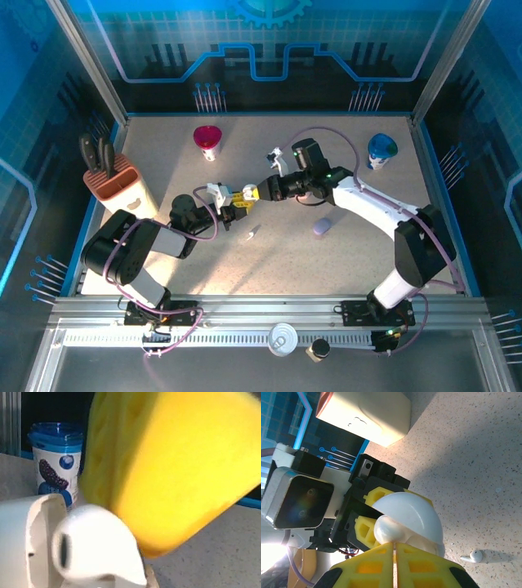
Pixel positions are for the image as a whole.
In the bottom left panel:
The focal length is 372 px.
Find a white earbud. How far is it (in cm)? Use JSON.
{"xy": [91, 544], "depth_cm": 6.3}
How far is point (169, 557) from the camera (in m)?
0.460
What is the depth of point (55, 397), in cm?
78.5
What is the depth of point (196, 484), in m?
0.073
